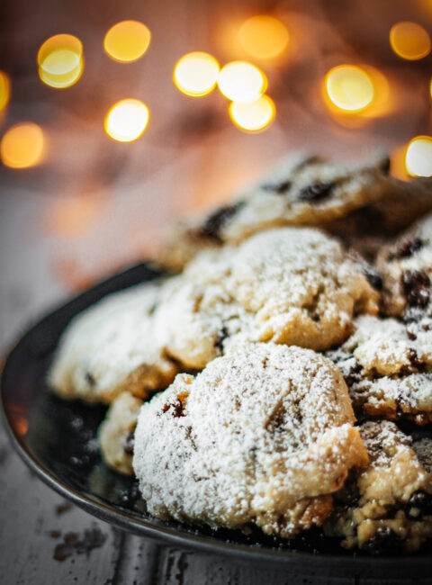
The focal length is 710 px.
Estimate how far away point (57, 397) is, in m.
0.197
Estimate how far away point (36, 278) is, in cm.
27.4
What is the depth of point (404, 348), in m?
0.165
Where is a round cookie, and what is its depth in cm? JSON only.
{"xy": [283, 203], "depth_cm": 19.8}
